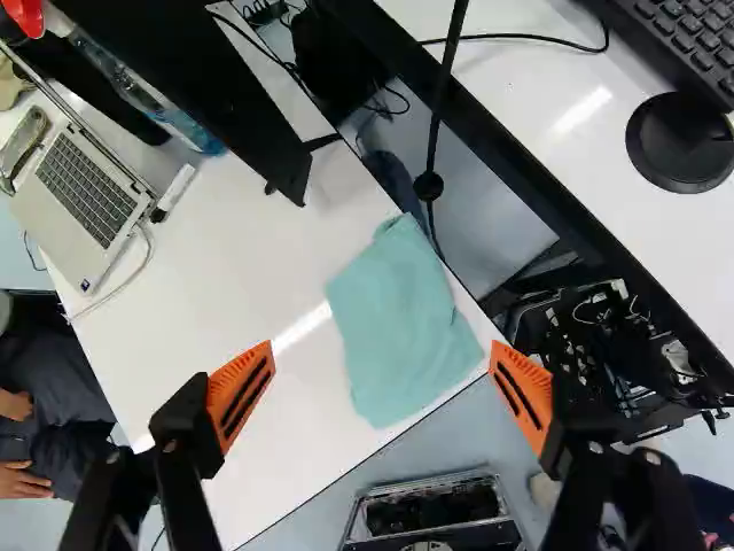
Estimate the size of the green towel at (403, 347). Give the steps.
Real size: about 22.2 cm
Edges: (360, 255), (429, 402)
Size in pixels = sqrt((429 - 360)^2 + (402 - 255)^2) = 162 px
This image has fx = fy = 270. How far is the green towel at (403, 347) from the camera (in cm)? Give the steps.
Distance = focal length * real size / size in pixels = 270 * 22.2 / 162 = 37.0 cm
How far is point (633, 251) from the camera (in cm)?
21.5
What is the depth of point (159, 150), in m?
0.489
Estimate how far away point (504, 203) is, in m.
1.140
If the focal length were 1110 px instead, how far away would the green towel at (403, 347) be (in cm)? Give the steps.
Distance = focal length * real size / size in pixels = 1110 * 22.2 / 162 = 152.1 cm
